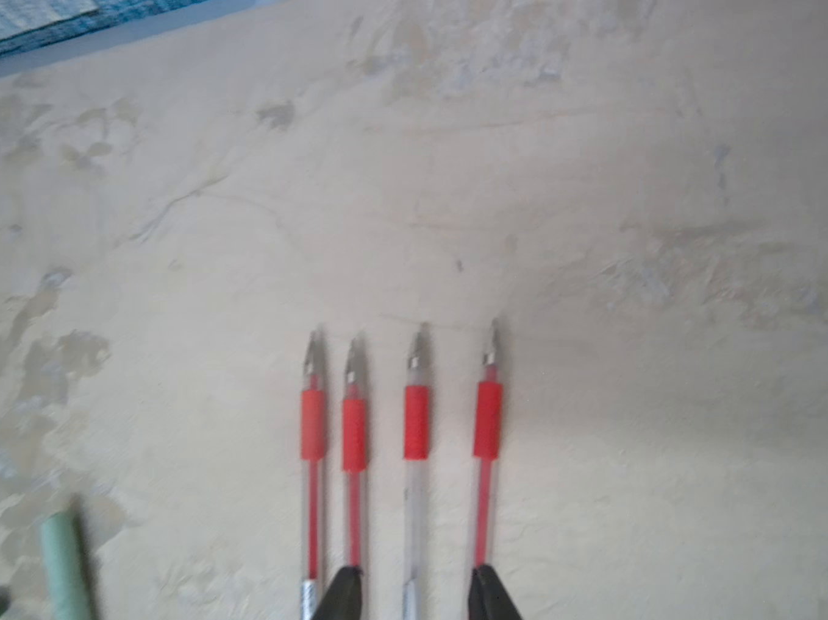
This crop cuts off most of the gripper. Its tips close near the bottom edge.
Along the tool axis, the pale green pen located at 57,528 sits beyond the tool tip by 0.087 m.
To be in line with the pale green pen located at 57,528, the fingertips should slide 0.175 m left.
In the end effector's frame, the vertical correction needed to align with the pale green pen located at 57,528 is 0.074 m down.
